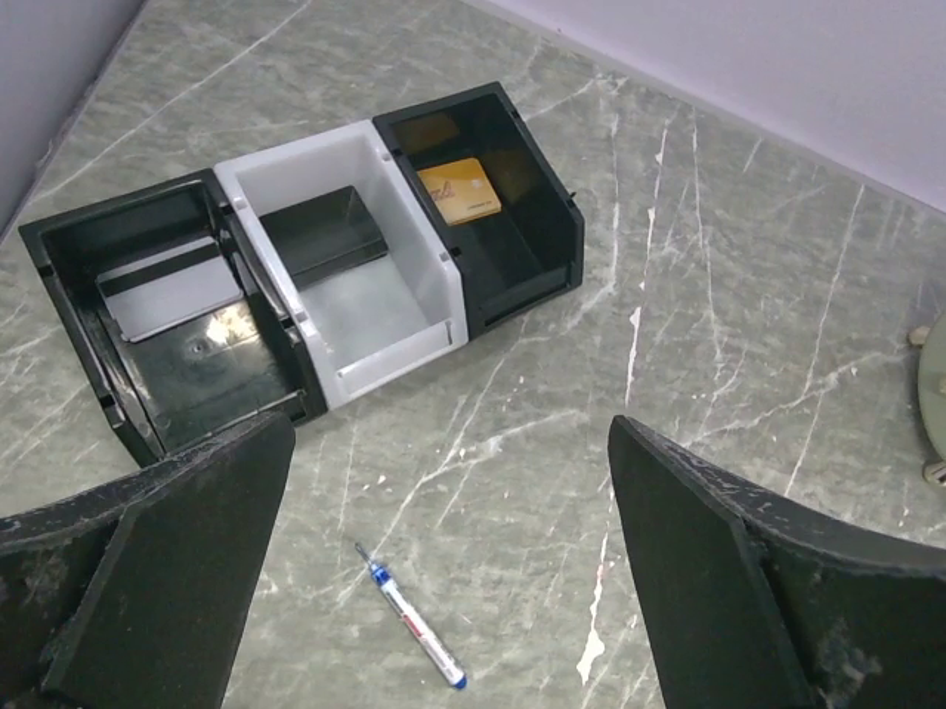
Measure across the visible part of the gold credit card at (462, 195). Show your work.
Real size ≈ 5.8 cm
Edges: (447, 164), (474, 218)
Apparent size = √((474 − 447)² + (218 − 164)²) = 60 px
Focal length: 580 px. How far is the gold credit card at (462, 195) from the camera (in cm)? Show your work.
Distance = focal length × real size ÷ apparent size = 580 × 5.8 ÷ 60 = 56.1 cm
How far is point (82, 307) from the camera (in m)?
0.368
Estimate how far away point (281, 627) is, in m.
0.396
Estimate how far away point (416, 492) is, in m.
0.447
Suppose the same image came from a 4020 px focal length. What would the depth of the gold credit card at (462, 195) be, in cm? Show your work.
Distance = focal length × real size ÷ apparent size = 4020 × 5.8 ÷ 60 = 388.6 cm
